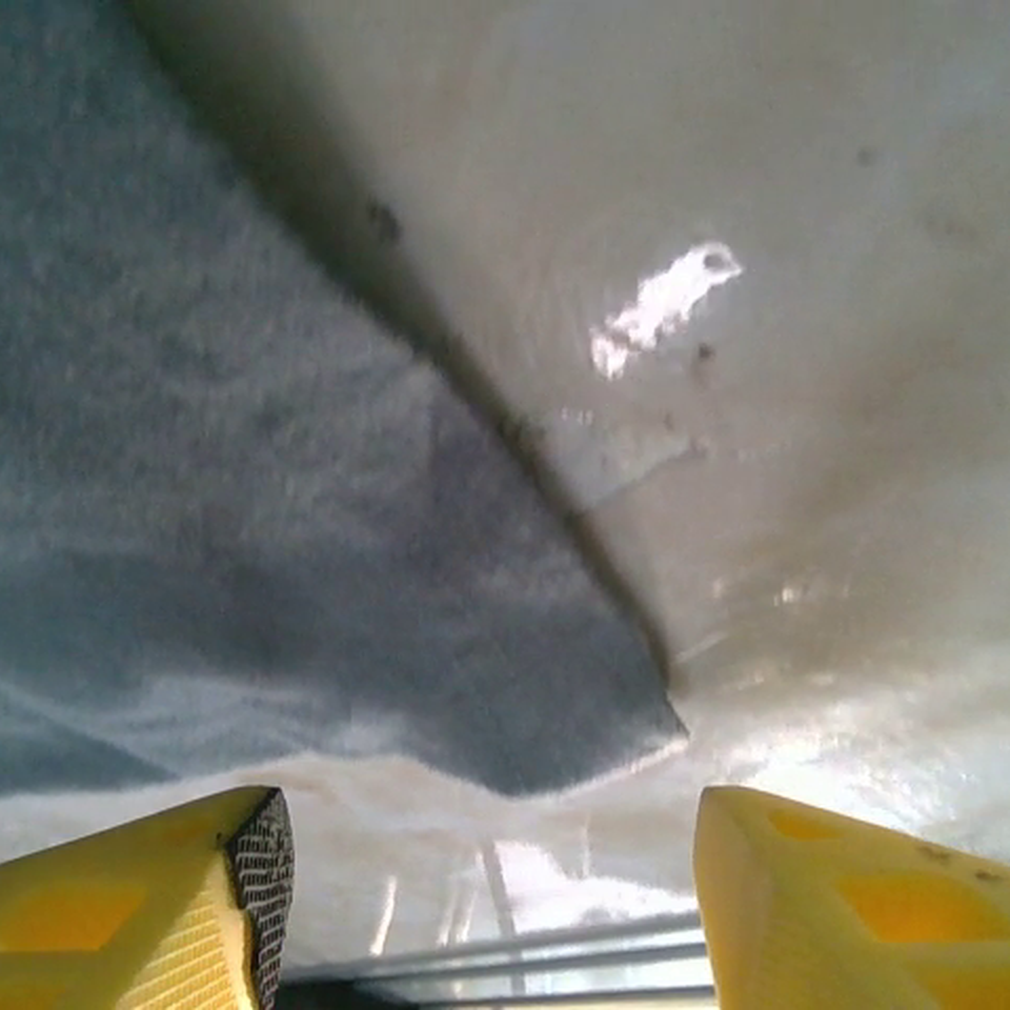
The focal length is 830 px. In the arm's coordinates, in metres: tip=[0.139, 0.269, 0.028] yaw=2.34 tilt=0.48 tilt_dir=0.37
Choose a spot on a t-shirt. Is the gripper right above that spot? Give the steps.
T-shirt: pixel (569, 724)
Where the gripper would land: (515, 701)
Gap right in the picture ≈ 0.006 m
Gap up in the picture ≈ -0.005 m
Picture right, in the arm's axes = (cos(yaw), sin(yaw)) = (cos(2.34), sin(2.34)) = (-0.696, 0.718)
Picture up, in the arm's axes = (-sin(yaw), cos(yaw)) = (-0.718, -0.696)
Move = gap right × picture right + gap up × picture up = 0.006 × (-0.696, 0.718) + (-0.005) × (-0.718, -0.696) = (-0.001, 0.008) m
New position = tip + move = (0.139, 0.269) + (-0.001, 0.008) = (0.138, 0.277) m
Length of the move = √((-0.001)² + 0.008²) = 0.008 m
Lined up (within 0.02 m)? 0.008 < 0.02, so yes
